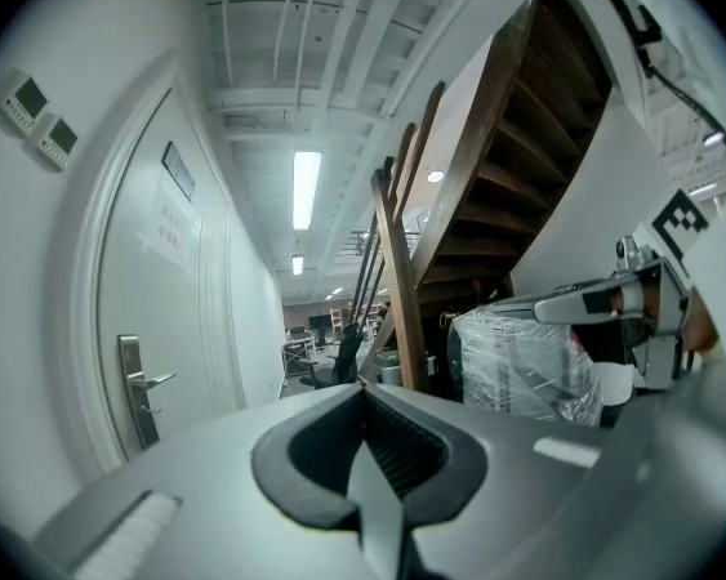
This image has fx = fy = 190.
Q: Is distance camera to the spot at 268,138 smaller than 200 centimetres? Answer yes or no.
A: yes
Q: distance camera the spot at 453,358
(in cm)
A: Approximately 108.6 centimetres.
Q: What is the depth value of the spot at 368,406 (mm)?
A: Its depth is about 96 millimetres.
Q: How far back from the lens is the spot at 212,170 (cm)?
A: 84.1 centimetres or so.
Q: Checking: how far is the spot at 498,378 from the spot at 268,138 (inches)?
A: About 71.0 inches apart.
